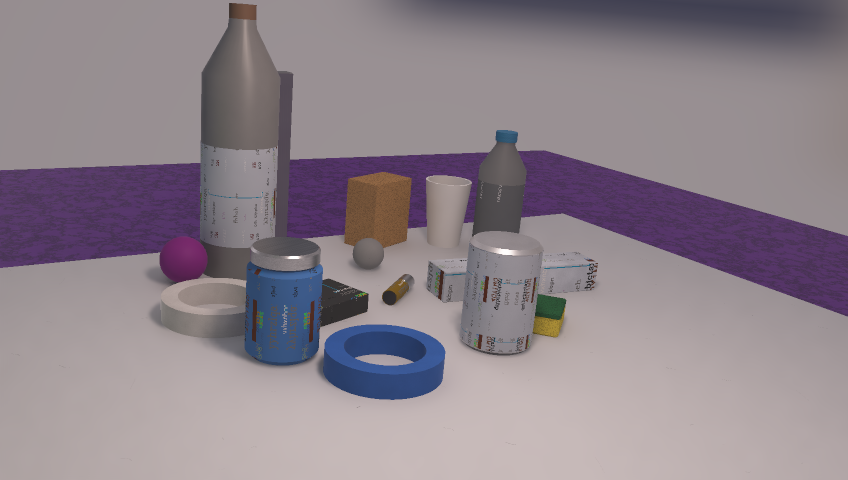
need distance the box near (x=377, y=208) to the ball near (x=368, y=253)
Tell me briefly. ~102 millimetres
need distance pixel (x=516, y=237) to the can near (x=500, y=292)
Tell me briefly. ~68 millimetres
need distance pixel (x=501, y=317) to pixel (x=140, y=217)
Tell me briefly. ~3664 millimetres
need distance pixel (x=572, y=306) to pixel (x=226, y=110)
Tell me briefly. ~457 millimetres
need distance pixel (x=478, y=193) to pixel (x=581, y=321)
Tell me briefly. ~284 millimetres
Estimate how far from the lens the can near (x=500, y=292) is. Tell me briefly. 794 millimetres or so.
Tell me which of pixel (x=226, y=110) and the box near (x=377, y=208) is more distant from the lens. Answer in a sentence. The farther one is the box near (x=377, y=208).
